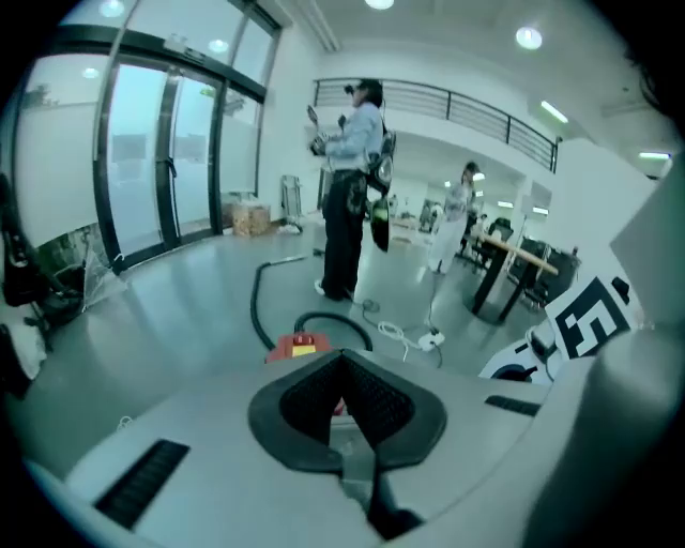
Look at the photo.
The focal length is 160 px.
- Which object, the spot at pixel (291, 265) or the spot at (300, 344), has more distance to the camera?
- the spot at pixel (291, 265)
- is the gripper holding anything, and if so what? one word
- unclear
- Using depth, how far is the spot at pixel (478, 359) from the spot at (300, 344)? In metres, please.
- approximately 1.26 m
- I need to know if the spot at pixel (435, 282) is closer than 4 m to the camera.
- yep
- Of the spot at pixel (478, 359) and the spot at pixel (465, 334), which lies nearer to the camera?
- the spot at pixel (478, 359)
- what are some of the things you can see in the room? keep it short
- two people, glass doors, a table, a black hose, white cables, a black and white marker
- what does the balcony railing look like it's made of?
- black metal
